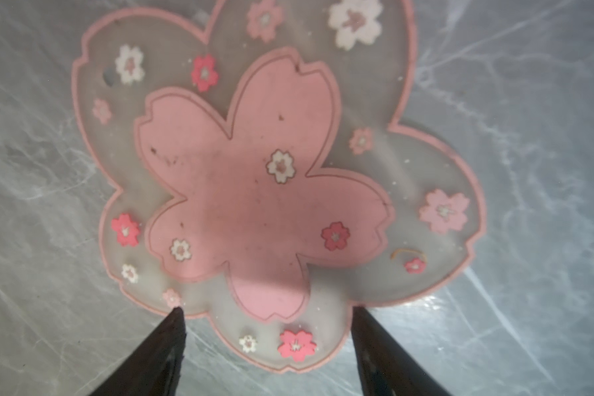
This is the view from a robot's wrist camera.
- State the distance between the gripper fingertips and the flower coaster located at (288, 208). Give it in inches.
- Approximately 1.8 inches
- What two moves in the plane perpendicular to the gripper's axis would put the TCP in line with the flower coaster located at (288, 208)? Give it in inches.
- Right 0.3 inches; up 1.7 inches
